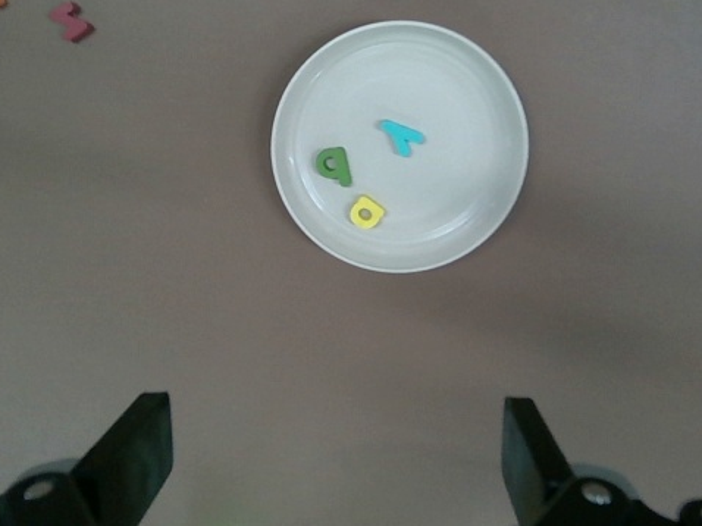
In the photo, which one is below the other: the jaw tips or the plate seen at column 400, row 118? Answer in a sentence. The jaw tips appear below the plate seen at column 400, row 118 in the photo.
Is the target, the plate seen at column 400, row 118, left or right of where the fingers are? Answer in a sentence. To reach the plate, the hand has to go right.
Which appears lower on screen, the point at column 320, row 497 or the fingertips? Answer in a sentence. In the photo, the point at column 320, row 497 appears lower than the fingertips.
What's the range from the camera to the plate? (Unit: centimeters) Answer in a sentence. Relative to the camera, the plate sits at a depth of 45cm.
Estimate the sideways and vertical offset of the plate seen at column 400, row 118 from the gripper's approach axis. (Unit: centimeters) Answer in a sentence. To line the gripper up with the plate seen at column 400, row 118 in its own frame, it should move 3cm to the right and 9cm up.
